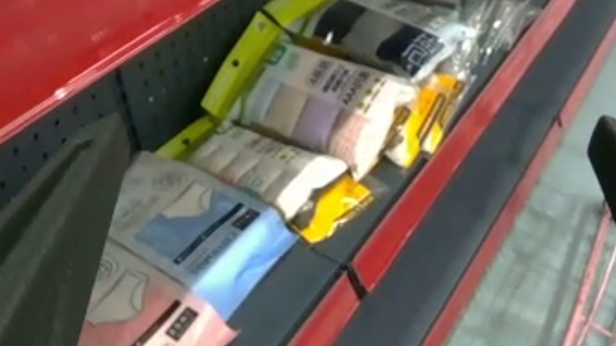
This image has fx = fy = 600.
<question>How far is it from the spot at 370,72 over to the spot at 184,251? Report lengths in centimeters. Round it.</question>
<answer>30 centimeters or so.</answer>
<question>From this vantage point, how far off is the spot at 547,151? Report lengths in centimeters. Round it.</question>
<answer>The camera is 132 centimeters from the spot at 547,151.</answer>
<question>is the spot at 519,131 more distant from the lens than the spot at 372,300</question>
<answer>Yes</answer>
<question>What's the distance from my viewpoint to the spot at 370,72? Report lengths in centimeters. Round it.</question>
<answer>That's 71 centimeters.</answer>
<question>Is the spot at 184,251 more distant from the camera than 35 centimeters?</question>
<answer>Yes</answer>
<question>Who is nearer to the camera, the spot at 256,4 or the spot at 265,175?</question>
<answer>Pretty sure it's the spot at 265,175.</answer>
<question>What is the true 3D distance from the spot at 256,4 to the spot at 519,131? Report lengths in centimeters. Round it.</question>
<answer>Close to 74 centimeters.</answer>
